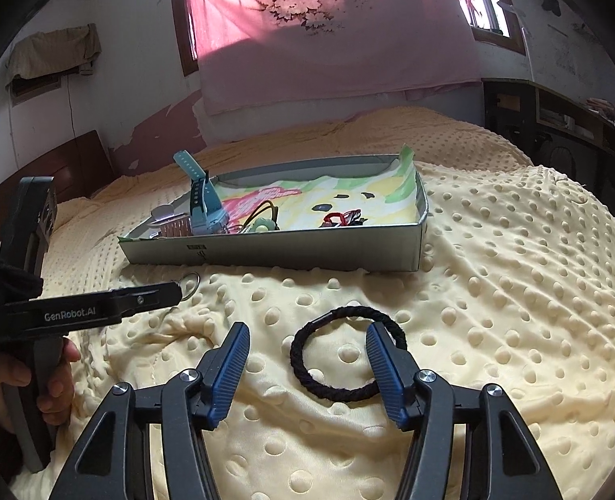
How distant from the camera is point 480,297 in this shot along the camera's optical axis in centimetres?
13.4

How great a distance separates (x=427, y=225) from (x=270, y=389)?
182 millimetres

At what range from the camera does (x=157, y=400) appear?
5.8 centimetres

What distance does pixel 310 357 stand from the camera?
0.112 metres

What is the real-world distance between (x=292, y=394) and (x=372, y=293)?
7.7 cm

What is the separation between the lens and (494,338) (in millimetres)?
105

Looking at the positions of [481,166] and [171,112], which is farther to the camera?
[171,112]

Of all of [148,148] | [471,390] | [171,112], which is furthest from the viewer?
[148,148]

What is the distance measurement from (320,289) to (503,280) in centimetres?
13.3

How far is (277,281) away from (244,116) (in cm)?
118.5

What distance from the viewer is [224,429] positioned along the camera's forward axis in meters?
0.092

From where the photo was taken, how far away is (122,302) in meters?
0.110

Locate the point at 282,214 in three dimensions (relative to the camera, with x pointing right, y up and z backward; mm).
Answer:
(-29, 42, -284)

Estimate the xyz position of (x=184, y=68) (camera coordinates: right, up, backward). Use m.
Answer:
(-0.650, 0.991, -0.937)

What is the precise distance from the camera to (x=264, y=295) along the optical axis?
0.149 m

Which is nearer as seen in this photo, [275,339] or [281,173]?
[275,339]

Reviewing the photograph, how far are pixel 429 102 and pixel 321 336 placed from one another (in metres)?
1.155

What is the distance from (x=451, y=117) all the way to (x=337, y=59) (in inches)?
22.42

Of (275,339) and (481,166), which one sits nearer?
(275,339)

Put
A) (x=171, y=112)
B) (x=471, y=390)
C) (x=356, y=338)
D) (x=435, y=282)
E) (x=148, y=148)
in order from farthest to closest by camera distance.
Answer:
1. (x=148, y=148)
2. (x=171, y=112)
3. (x=435, y=282)
4. (x=356, y=338)
5. (x=471, y=390)

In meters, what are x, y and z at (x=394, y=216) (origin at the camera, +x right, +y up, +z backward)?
(0.082, 0.033, -0.225)

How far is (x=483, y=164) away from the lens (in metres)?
0.387

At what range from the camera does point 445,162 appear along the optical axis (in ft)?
1.410
